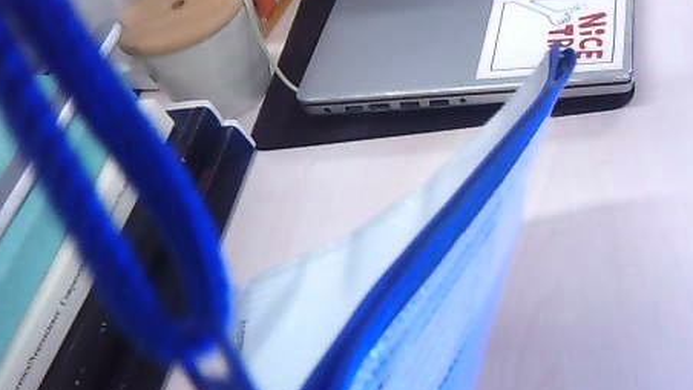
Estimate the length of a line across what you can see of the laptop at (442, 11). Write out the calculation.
Physical size ~ 22.6 cm
Opposite edges: (331, 11), (633, 11)
Size in pixels = 633 - 331 = 302 px
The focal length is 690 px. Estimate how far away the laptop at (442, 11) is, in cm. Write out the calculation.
Depth = focal length * physical size / size in pixels = 690 * 22.6 / 302 = 51.6 cm
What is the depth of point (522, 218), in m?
0.39
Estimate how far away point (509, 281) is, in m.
0.38
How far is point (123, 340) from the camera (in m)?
0.39
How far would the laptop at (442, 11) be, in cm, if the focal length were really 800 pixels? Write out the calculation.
Depth = focal length * physical size / size in pixels = 800 * 22.6 / 302 = 59.9 cm
